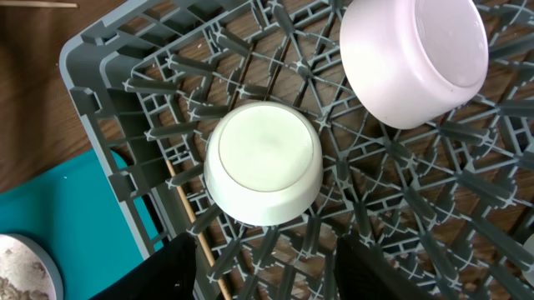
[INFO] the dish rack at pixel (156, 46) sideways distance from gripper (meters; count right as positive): -0.130
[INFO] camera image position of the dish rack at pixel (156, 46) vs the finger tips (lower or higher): higher
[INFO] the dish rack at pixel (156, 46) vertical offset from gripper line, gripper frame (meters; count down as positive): -0.049
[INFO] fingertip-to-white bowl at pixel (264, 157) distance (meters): 0.135
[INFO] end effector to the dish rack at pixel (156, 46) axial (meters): 0.268
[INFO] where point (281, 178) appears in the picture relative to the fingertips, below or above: above
